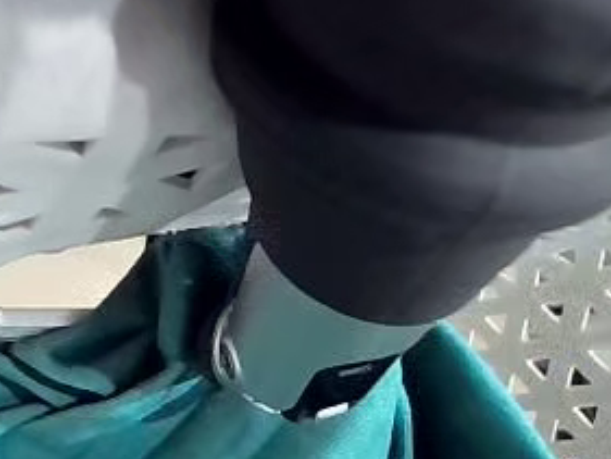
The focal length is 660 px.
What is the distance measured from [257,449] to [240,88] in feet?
0.19

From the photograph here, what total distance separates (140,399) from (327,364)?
0.03 m

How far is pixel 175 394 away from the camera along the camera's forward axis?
10.1 cm

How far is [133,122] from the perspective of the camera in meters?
0.07

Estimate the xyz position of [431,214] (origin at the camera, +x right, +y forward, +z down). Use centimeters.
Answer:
(1.2, 6.7, -0.2)

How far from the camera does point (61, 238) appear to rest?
83mm

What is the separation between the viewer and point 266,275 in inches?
3.20

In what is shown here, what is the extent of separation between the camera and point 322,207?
7.0cm

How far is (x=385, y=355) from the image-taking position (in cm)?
9.0

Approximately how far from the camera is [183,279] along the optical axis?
10.6 cm

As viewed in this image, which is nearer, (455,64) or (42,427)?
(455,64)

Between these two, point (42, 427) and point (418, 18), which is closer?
point (418, 18)

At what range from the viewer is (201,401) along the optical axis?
0.10 metres

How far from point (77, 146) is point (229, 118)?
0.02m

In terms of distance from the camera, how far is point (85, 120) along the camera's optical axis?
0.06m

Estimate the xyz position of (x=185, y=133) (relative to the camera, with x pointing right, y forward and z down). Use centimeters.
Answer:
(-1.4, 7.1, -1.1)

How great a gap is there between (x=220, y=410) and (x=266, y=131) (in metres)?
0.05

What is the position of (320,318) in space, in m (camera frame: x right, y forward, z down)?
(0.001, 0.081, 0.011)

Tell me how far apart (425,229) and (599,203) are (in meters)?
0.02

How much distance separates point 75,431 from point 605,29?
8.8cm
